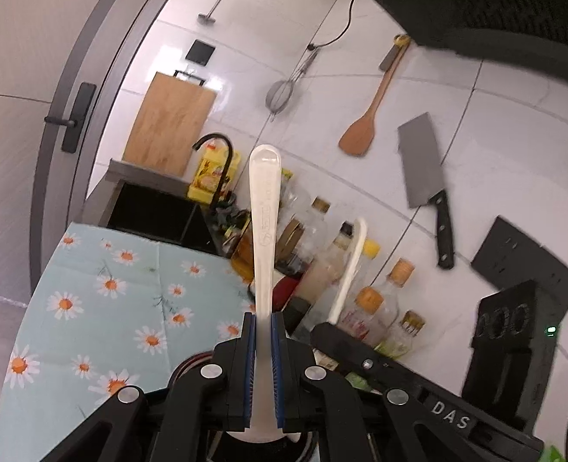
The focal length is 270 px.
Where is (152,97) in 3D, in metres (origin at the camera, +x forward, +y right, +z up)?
(0.799, -0.466, 0.501)

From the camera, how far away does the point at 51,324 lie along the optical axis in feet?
0.788

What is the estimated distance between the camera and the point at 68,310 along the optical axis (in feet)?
0.912

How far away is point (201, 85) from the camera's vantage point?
2.857 ft

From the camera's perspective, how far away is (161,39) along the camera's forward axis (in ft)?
2.359

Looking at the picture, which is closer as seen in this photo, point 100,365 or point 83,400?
point 83,400

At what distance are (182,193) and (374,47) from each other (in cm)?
86.2

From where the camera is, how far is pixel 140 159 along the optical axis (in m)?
0.882

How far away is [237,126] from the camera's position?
39.89 inches

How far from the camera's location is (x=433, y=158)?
1.326ft

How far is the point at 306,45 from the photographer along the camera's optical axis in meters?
0.941

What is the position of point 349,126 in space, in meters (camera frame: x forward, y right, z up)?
(0.630, 0.169, 0.268)

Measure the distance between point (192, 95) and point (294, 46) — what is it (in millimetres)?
476

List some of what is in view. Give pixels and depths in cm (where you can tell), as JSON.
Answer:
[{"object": "daisy-print cloth", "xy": [112, 294], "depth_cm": 36.2}, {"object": "strainer", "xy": [281, 93], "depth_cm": 88.7}, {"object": "white plastic spoon", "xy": [264, 208]}, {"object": "cleaver", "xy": [423, 169], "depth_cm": 42.1}, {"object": "wooden spatula", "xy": [362, 130], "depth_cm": 57.2}, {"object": "faucet", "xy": [230, 156], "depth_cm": 89.9}]

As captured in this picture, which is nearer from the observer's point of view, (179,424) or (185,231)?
(179,424)

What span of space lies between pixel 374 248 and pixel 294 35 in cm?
98.4

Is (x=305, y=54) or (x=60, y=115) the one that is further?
(x=305, y=54)

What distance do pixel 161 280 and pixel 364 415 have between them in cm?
48.6
